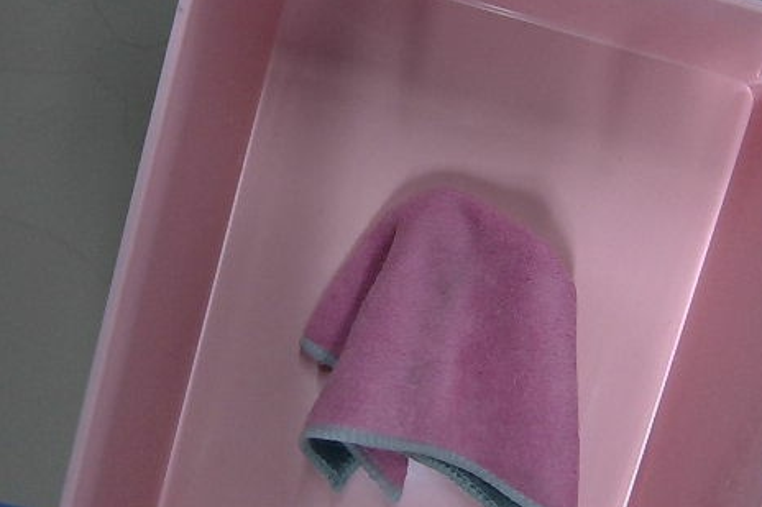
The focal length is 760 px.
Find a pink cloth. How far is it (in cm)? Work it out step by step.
Pixel: (442, 327)
Endpoints: (319, 361), (575, 361)
Size in the image = 575 - 319 = 256 px
Actual size ≈ 12.0 cm
Depth = focal length * actual size / size in the image = 760 * 12.0 / 256 = 35.6 cm
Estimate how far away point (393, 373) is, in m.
0.32
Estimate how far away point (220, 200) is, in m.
0.34
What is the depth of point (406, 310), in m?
0.33
